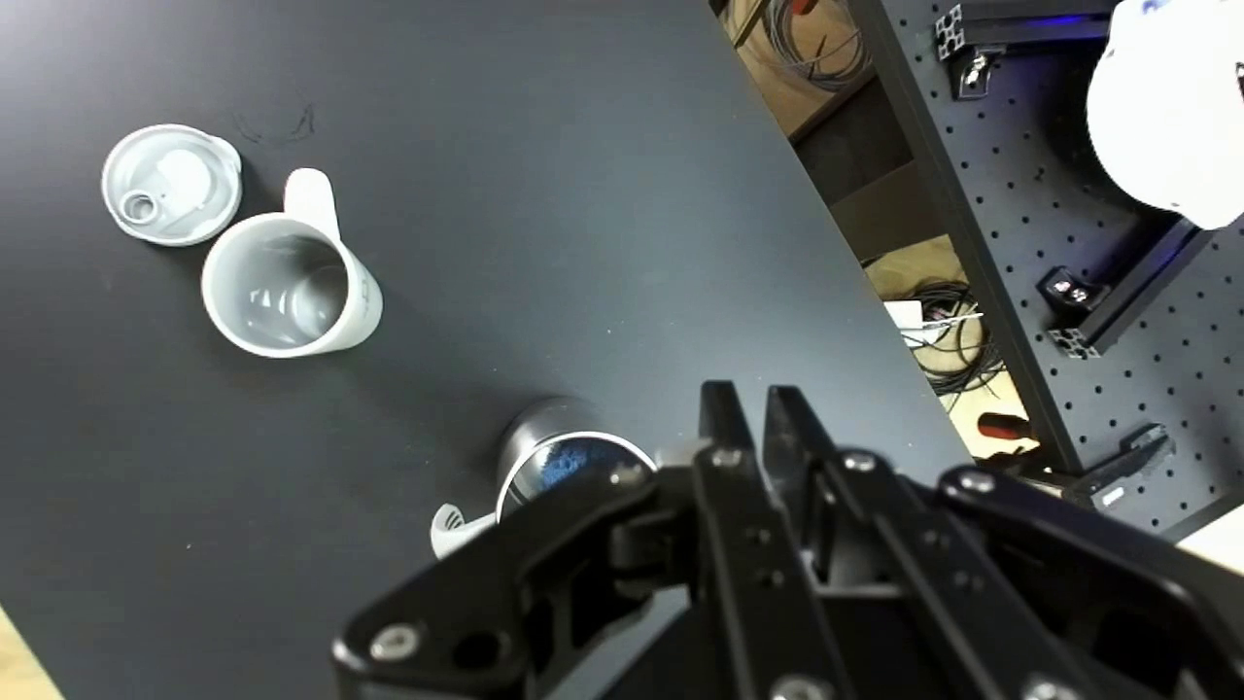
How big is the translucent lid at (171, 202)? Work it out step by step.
Real size ≈ 9.0 cm
Edge pixels: (171, 124), (171, 246)
Apparent size = 246 - 124 = 122 px
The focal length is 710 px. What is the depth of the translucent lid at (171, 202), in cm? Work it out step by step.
Distance = focal length · real size / apparent size = 710 · 9.0 / 122 = 52.4 cm
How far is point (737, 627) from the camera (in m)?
0.08
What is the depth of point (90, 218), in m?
0.52
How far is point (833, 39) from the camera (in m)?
1.41
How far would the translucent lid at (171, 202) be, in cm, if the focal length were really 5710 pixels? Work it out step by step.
Distance = focal length · real size / apparent size = 5710 · 9.0 / 122 = 421.2 cm
